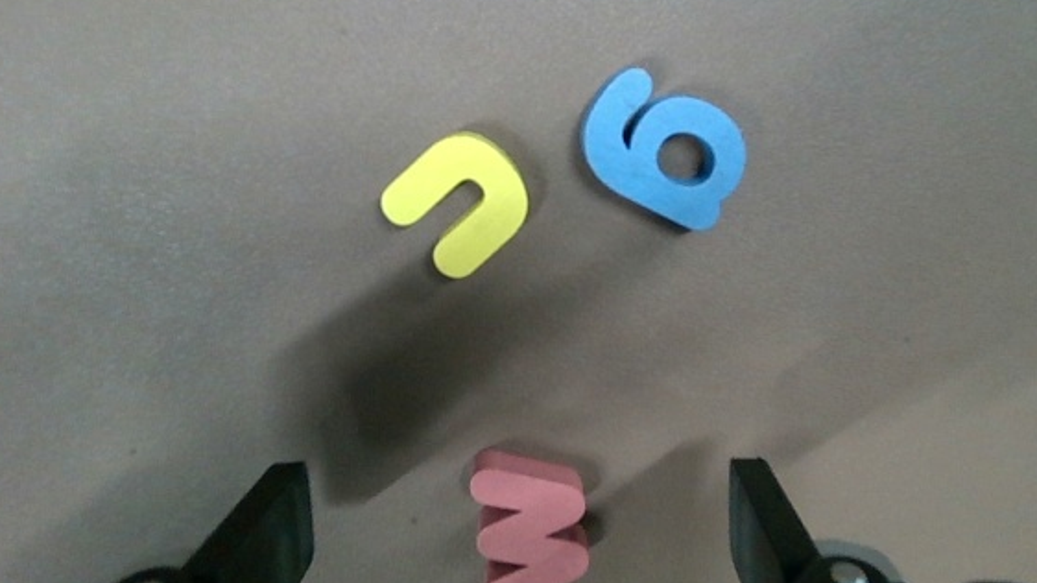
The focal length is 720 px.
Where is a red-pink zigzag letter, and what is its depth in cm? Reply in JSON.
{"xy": [534, 545], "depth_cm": 15.8}
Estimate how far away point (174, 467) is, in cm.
15.3
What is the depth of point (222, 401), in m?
0.150
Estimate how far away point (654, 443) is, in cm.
16.1
